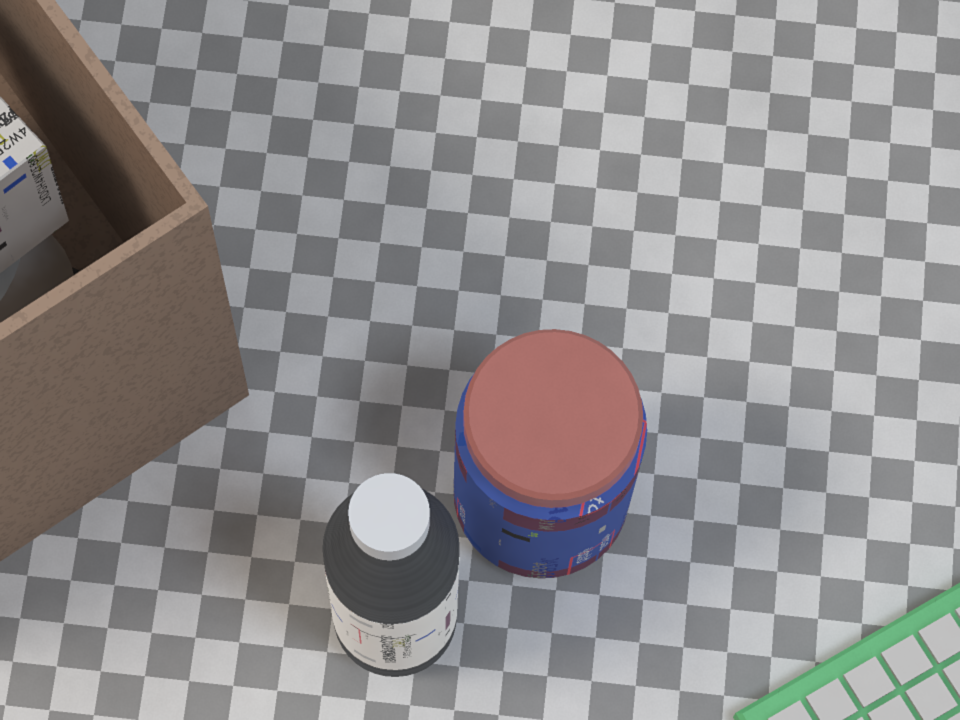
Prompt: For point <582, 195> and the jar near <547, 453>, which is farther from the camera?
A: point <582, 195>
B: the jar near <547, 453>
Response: A

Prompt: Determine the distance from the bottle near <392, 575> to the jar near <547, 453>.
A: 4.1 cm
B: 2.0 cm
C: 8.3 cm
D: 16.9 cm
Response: C

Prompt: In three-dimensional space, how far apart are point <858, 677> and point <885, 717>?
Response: 2.0 cm

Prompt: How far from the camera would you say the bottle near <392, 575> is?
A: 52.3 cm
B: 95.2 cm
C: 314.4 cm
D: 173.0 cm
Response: B

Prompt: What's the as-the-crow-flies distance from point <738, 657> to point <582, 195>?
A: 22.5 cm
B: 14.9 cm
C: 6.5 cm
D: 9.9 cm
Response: A

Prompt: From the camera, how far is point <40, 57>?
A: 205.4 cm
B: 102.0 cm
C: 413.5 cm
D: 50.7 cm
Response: B

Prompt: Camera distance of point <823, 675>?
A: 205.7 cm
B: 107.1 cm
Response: B

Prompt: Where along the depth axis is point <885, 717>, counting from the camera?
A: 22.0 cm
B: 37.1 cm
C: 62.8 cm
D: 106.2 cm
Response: D

